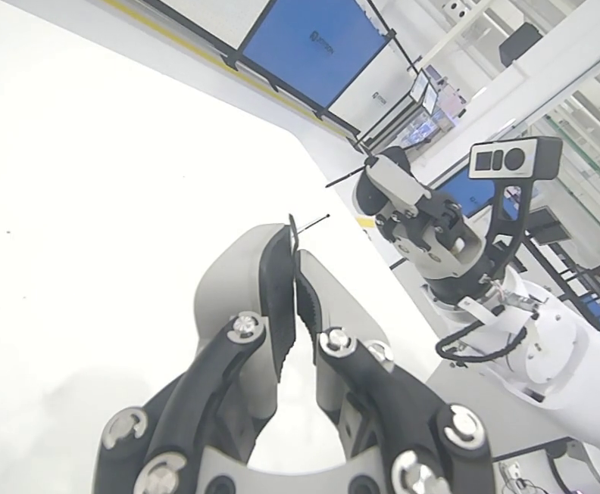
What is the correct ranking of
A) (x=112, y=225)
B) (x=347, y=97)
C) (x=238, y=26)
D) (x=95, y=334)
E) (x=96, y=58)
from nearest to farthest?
(x=95, y=334) < (x=112, y=225) < (x=96, y=58) < (x=238, y=26) < (x=347, y=97)

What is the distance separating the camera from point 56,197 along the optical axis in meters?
0.264

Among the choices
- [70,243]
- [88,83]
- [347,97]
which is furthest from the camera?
[347,97]

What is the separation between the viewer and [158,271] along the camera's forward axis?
29.4 centimetres

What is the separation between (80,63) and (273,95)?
2.564 metres

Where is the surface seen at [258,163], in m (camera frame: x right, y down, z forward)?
(-0.068, -0.136, 0.561)

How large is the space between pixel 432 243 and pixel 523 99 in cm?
393.4

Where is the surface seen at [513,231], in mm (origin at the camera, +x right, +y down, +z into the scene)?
(190, -14, 310)

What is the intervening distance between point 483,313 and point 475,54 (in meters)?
5.259

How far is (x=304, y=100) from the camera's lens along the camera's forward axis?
122.86 inches

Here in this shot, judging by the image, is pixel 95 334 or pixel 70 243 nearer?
pixel 95 334

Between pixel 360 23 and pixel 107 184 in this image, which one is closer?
pixel 107 184

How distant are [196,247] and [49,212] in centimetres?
12.7

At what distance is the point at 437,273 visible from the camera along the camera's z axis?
0.293m

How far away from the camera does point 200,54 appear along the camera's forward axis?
213.7cm

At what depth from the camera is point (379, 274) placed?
0.656 metres

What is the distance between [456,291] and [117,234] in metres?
0.294

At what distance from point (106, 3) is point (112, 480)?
2.224m

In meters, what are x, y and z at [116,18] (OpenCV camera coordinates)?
(-0.899, -1.118, 1.654)

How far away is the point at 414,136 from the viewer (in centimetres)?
397.0

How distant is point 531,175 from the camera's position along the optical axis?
27.7 centimetres

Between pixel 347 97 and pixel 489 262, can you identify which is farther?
pixel 347 97

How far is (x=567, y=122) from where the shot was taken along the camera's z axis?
13.844 feet
